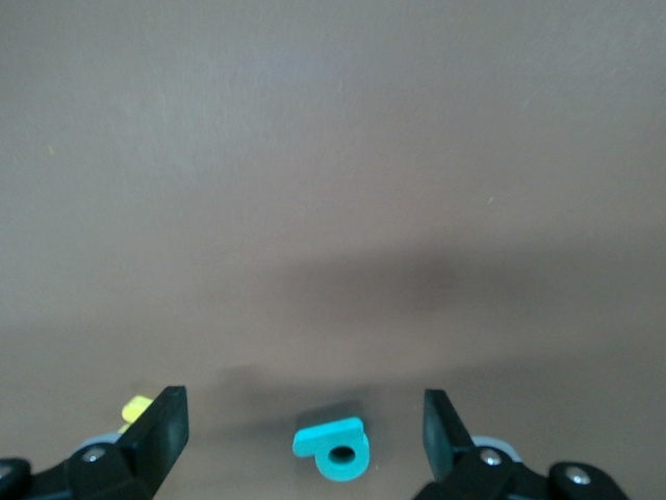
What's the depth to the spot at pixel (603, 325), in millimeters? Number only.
169
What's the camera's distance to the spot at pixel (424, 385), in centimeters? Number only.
17.6
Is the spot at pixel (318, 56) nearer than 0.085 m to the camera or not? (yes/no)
No
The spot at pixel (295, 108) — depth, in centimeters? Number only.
16.1
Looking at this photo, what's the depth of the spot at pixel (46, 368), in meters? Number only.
0.180
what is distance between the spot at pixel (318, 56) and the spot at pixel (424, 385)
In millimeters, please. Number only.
144
